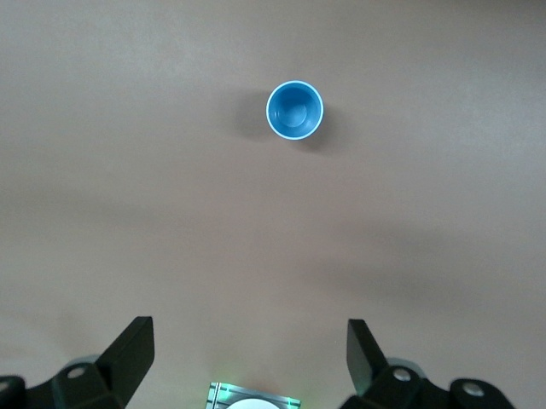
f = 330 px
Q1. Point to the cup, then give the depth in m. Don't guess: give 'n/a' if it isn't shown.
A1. x=294, y=109, 0.553 m

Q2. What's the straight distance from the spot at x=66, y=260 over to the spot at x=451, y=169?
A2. Approx. 0.738 m

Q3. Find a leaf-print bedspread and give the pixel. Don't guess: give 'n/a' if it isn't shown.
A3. n/a

